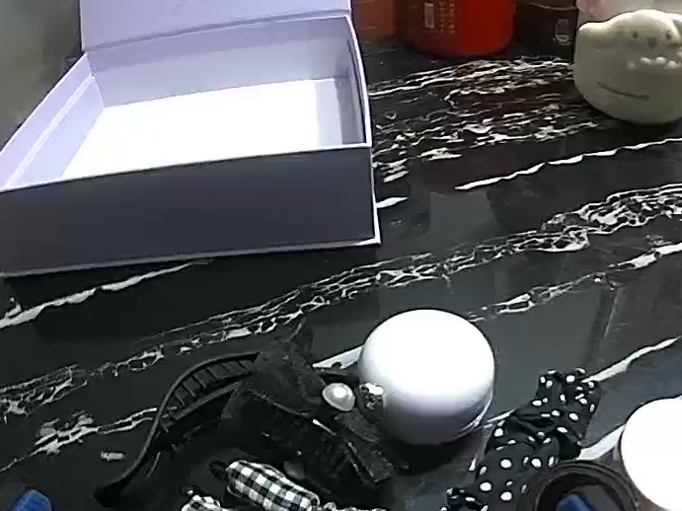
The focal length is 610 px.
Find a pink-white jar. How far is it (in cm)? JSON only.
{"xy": [680, 464], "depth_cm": 17.7}
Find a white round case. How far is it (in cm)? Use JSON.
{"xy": [428, 386], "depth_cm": 20.4}
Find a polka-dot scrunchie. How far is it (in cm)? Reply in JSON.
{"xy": [508, 474], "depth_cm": 18.5}
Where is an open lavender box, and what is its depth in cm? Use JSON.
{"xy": [217, 137], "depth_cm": 41.7}
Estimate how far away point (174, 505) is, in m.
0.218
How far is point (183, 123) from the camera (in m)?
0.443
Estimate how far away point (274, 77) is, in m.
0.472
